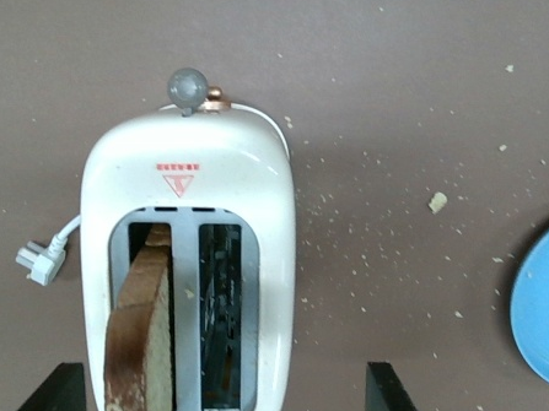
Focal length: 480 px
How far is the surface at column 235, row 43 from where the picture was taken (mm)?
404
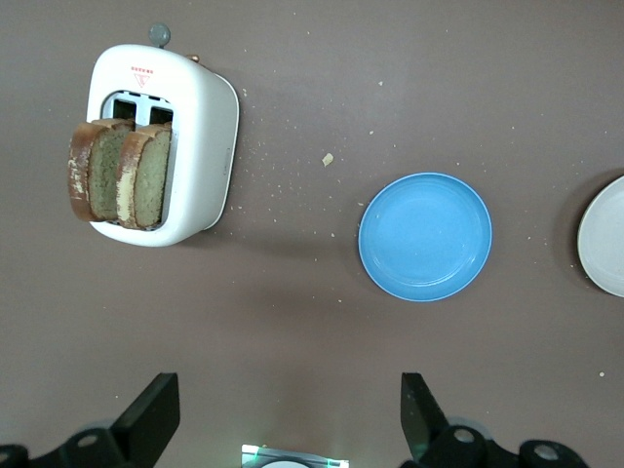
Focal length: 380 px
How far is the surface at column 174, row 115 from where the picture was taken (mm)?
413
